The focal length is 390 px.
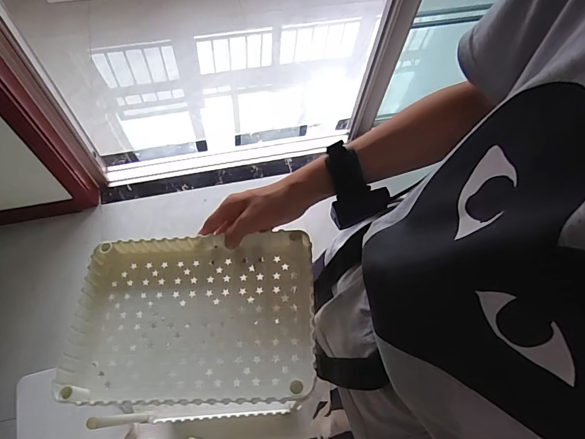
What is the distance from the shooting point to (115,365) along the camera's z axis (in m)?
0.444

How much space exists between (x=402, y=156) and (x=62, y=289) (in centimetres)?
152.3

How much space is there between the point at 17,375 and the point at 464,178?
5.498 ft

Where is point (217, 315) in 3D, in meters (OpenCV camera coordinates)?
(-0.092, 0.117, 0.471)

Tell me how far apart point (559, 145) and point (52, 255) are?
1738 millimetres

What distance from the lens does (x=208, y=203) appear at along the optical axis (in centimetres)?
162.4

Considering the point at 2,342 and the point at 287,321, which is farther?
the point at 2,342

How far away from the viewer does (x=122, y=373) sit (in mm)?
438

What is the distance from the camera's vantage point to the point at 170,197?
5.251 feet

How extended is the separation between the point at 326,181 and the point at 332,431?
1.251 ft

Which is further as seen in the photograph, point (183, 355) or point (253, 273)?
point (253, 273)

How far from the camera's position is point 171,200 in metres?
1.594

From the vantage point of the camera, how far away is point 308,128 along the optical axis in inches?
72.90

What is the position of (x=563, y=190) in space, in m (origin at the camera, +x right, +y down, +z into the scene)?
(0.153, -0.016, 0.227)

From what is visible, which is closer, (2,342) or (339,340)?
(339,340)

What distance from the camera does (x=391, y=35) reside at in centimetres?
137.6

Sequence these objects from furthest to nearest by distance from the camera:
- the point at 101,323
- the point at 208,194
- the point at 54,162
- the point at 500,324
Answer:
the point at 208,194, the point at 54,162, the point at 101,323, the point at 500,324

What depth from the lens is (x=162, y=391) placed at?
0.424 metres

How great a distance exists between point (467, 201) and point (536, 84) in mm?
87

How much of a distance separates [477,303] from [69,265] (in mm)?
1640

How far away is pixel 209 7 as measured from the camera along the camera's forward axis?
2.431 metres

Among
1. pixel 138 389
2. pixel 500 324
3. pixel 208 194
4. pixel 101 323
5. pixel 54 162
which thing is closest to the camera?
pixel 500 324

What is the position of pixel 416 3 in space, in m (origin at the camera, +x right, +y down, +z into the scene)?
(0.389, -0.676, 1.257)
